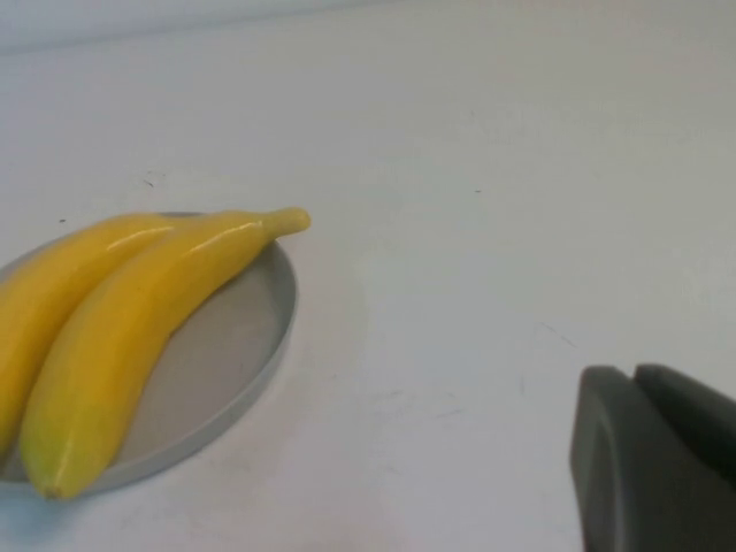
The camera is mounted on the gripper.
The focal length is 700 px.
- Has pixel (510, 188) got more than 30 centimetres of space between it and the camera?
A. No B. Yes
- B
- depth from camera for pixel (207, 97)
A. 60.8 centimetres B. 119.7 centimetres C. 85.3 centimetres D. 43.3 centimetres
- A
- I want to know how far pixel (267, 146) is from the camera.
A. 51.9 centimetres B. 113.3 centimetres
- A
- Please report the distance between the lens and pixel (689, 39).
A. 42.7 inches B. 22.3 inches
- B
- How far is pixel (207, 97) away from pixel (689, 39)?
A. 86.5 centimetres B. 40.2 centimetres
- B
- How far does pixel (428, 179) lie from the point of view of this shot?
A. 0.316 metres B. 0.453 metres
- B
